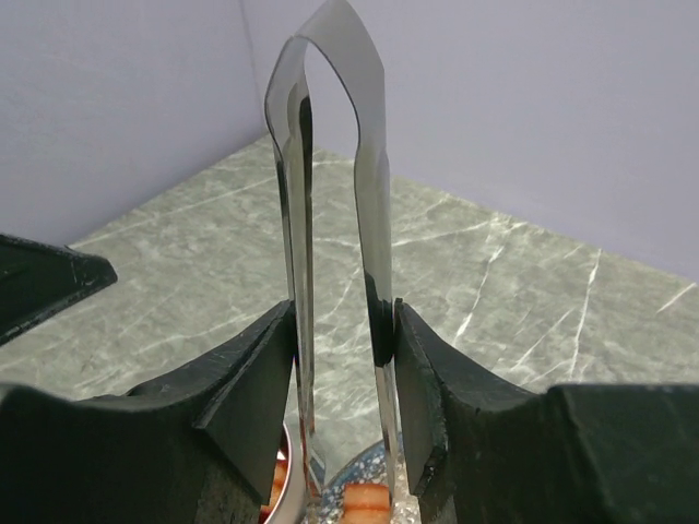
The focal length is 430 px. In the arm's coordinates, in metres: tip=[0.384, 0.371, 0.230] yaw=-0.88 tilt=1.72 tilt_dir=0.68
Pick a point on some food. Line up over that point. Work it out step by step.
Food: at (367, 504)
Spot straight below the gripper: (373, 511)
Error right in the picture ≈ -0.004 m
Error up in the picture ≈ 0.005 m
Picture right, in the arm's axes = (cos(yaw), sin(yaw)) = (cos(-0.88), sin(-0.88)) = (0.637, -0.771)
Picture up, in the arm's axes = (-sin(yaw), cos(yaw)) = (0.771, 0.637)
Move = error right × picture right + error up × picture up = -0.004 × (0.637, -0.771) + 0.005 × (0.771, 0.637) = (0.001, 0.006) m
Target = tip + move = (0.384, 0.371) + (0.001, 0.006) = (0.385, 0.377) m
Length of the move = √(0.001² + 0.006²) = 0.006 m
Already lined up (within 0.02 m)? 0.006 < 0.02, so yes
